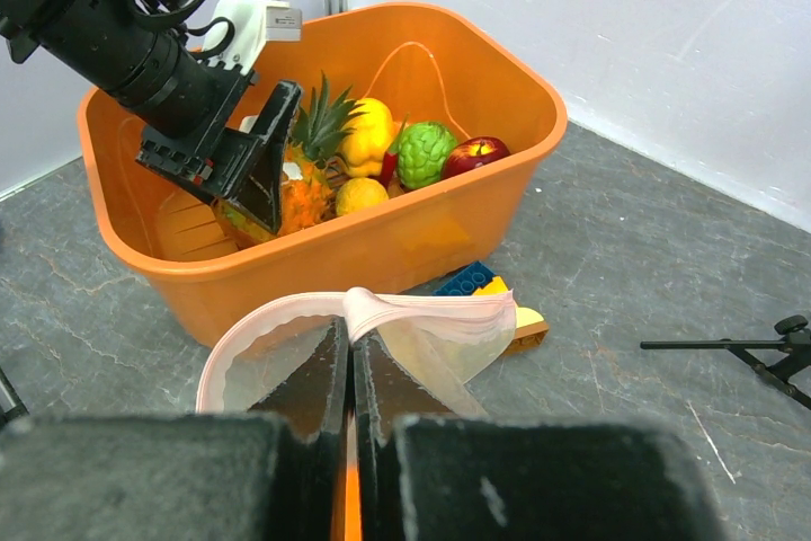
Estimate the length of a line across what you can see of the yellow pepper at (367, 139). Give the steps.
True span ~ 4.2 cm
Edge pixels: (351, 133), (388, 147)
Span in the image = sqrt((388 - 351)**2 + (147 - 133)**2) = 40 px
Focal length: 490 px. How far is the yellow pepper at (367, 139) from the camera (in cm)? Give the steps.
Depth = focal length * true span / span in the image = 490 * 4.2 / 40 = 51.5 cm
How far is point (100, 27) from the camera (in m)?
0.266
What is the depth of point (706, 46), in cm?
53.3
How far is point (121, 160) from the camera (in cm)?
45.1
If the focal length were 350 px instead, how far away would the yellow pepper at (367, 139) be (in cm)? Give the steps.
Depth = focal length * true span / span in the image = 350 * 4.2 / 40 = 36.8 cm
